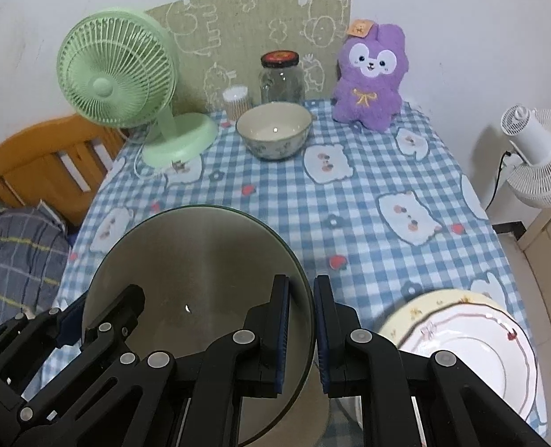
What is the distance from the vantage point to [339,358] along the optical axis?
0.231 ft

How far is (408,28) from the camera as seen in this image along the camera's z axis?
0.41 metres

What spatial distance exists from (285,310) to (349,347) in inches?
1.09

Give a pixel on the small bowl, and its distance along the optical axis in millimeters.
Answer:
(275, 130), 466 millimeters

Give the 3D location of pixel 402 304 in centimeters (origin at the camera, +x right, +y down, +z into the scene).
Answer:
(14.9, 9.8, 29.0)

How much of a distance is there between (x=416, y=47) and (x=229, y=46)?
40.6cm

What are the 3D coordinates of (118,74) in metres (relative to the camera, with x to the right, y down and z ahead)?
(-0.224, -0.202, 0.293)

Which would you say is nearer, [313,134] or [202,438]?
[202,438]

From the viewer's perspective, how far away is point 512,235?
105.3 centimetres

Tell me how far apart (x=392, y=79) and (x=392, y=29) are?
106 mm

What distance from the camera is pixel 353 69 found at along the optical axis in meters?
0.44

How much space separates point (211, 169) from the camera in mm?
473

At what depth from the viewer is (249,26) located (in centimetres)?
43.9

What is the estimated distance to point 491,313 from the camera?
8.44 inches

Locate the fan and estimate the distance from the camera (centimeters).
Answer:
[117, 88], 31.1 centimeters

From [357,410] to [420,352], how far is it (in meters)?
0.09

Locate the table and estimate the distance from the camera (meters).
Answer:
(346, 212), 0.382 meters

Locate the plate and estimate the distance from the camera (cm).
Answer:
[466, 345], 22.1 cm

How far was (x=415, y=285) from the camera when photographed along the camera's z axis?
0.30 metres

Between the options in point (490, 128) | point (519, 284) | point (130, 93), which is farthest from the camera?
point (519, 284)
